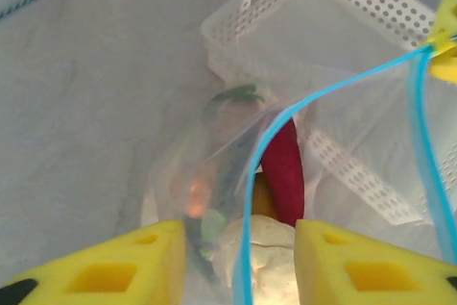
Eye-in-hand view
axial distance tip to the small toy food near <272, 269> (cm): 11.7
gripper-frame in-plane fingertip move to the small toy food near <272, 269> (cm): right 2.4 and down 15.3
